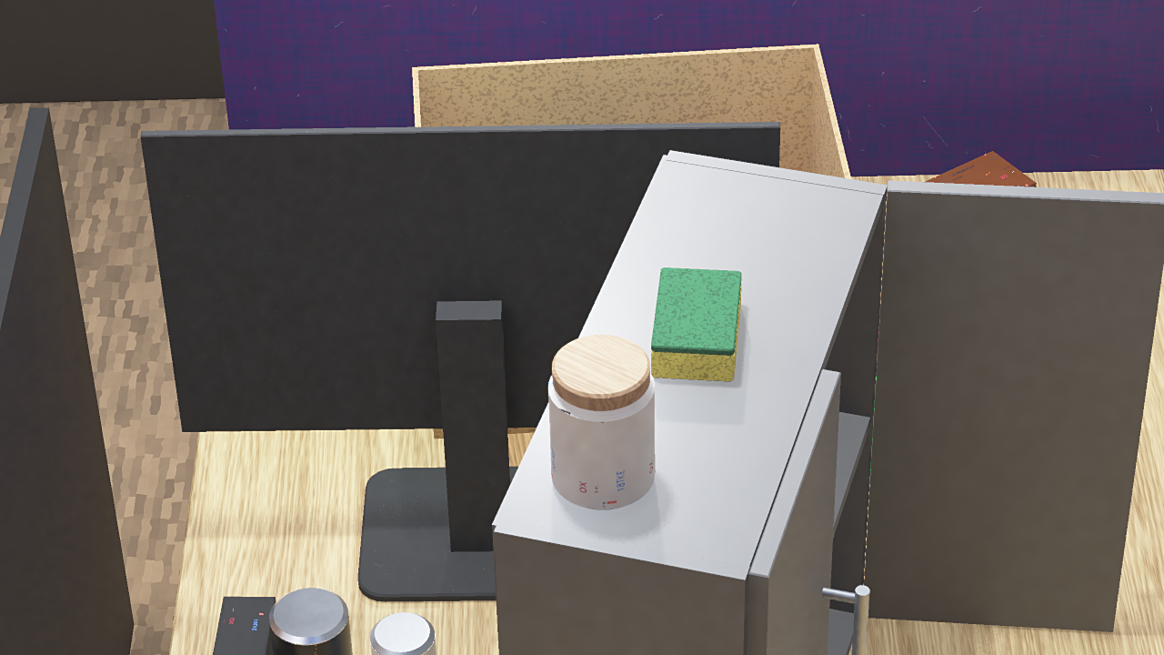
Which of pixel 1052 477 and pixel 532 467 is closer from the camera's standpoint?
pixel 532 467

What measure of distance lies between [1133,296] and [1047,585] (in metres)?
0.326

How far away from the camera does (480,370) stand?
2493 millimetres

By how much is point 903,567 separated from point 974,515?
8.7cm

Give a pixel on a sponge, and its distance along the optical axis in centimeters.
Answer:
(696,324), 209.7 centimeters

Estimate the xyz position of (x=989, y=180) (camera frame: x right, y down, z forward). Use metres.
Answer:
(0.394, -0.142, 2.822)

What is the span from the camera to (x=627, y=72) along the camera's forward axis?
2.870 m

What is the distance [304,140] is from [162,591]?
128.9 cm

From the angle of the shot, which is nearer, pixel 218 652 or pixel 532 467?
pixel 532 467

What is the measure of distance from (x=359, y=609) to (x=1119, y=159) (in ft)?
3.570

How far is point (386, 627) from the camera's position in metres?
2.384

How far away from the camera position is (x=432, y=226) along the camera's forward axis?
2428 mm

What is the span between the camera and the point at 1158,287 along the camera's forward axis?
2.301m

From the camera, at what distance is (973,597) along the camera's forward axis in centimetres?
253.6

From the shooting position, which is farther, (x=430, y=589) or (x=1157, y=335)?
(x=1157, y=335)

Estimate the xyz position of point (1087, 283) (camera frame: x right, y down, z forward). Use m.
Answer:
(0.399, -0.035, 2.305)

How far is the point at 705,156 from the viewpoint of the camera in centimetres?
230.6

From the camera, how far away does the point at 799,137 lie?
2.936 meters

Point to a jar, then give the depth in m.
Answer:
(602, 422), 1.935 m
